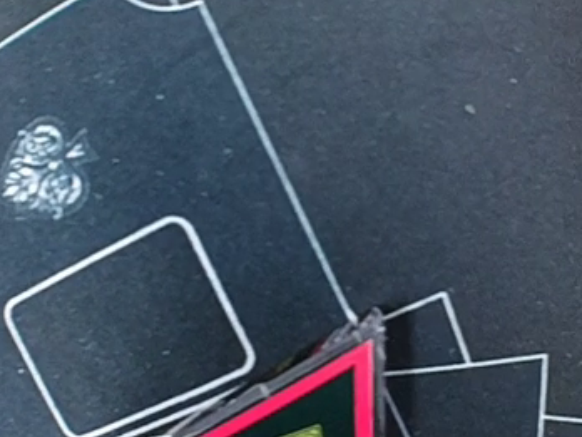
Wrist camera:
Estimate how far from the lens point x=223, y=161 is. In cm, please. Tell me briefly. Point x=223, y=161 appears at a camera distance of 10.5 centimeters.
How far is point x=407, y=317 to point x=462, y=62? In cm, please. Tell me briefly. The Euclidean distance from point x=407, y=317 to point x=462, y=62 measures 4.9 centimeters.
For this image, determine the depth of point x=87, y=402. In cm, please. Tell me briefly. The distance between the lens and point x=87, y=402 is 10.9 centimeters.
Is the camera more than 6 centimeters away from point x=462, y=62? Yes.
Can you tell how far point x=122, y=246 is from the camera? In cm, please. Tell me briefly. Point x=122, y=246 appears at a camera distance of 10.7 centimeters.
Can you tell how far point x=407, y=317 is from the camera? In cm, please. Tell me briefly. The estimated depth of point x=407, y=317 from the camera is 10.5 centimeters.
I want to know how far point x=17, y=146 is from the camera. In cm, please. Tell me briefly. In this image, the depth of point x=17, y=146 is roughly 10.7 centimeters.
